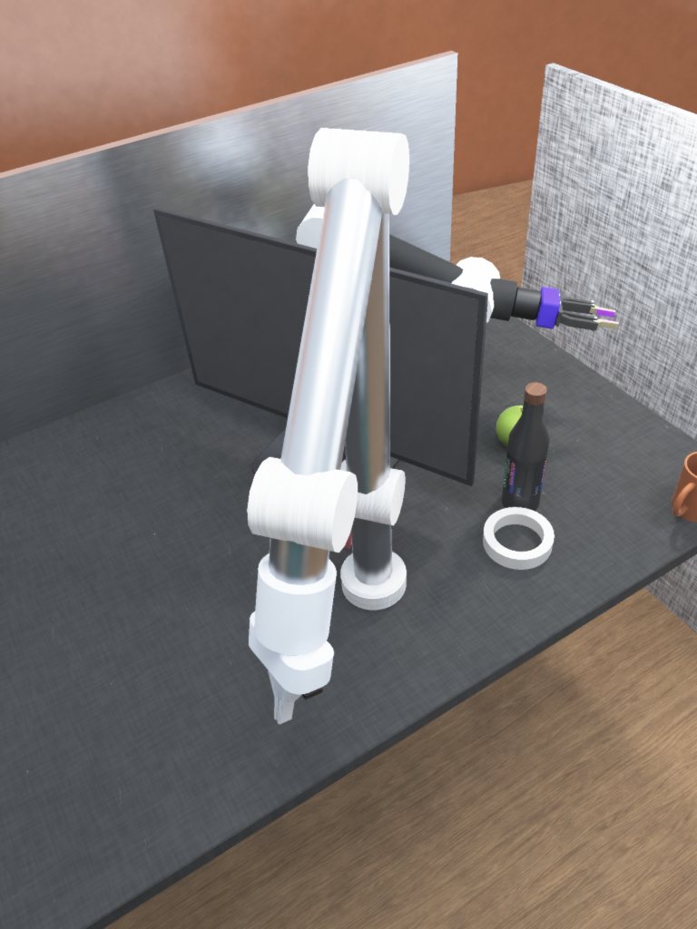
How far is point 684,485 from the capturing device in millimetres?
1196

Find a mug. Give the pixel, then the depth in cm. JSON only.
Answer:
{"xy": [686, 491], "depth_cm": 116.7}

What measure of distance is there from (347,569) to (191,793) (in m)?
0.365

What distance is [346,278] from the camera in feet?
2.338

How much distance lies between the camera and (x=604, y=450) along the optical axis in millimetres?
1346

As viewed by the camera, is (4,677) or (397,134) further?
(4,677)

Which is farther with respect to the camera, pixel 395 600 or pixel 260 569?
pixel 395 600

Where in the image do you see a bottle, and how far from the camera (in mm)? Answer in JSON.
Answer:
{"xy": [526, 453], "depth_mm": 1160}

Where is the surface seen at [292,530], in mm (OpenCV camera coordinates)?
(-48, 57, 684)

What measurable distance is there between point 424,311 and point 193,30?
2503 mm

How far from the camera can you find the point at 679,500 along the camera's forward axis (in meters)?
1.170

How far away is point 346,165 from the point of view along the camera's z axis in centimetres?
72.2

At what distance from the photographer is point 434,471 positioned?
48.03 inches

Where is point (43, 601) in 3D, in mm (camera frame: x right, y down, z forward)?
(-458, 206, 1180)

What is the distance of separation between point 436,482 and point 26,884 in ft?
2.625

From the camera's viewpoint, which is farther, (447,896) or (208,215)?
(447,896)

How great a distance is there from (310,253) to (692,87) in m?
3.551

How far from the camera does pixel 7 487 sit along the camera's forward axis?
1.362m

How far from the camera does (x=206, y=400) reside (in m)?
1.505
